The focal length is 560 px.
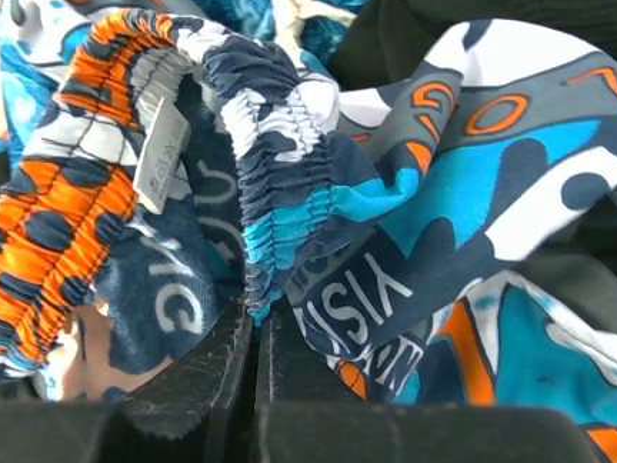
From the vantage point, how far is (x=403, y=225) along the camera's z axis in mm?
163

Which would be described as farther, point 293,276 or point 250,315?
point 293,276

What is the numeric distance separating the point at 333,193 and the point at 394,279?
44mm

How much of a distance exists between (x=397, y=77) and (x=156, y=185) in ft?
0.458

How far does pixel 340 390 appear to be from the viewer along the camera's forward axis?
0.270 ft

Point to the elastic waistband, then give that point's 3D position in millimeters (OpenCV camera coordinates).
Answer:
(270, 165), at (-8, -14, 116)

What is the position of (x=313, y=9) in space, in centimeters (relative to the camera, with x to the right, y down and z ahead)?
(0.2, -11.5, 29.1)

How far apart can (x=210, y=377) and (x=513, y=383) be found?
144 millimetres

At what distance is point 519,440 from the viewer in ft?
0.108

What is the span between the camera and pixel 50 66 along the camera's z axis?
28.7cm

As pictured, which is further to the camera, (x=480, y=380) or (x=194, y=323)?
(x=480, y=380)

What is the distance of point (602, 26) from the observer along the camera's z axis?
0.634 feet

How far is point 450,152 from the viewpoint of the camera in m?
0.165

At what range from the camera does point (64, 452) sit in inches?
1.23

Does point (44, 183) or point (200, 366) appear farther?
point (44, 183)

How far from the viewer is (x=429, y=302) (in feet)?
0.508

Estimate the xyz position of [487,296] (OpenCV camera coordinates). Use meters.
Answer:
(0.061, 0.022, 0.195)

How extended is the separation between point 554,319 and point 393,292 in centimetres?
6.3
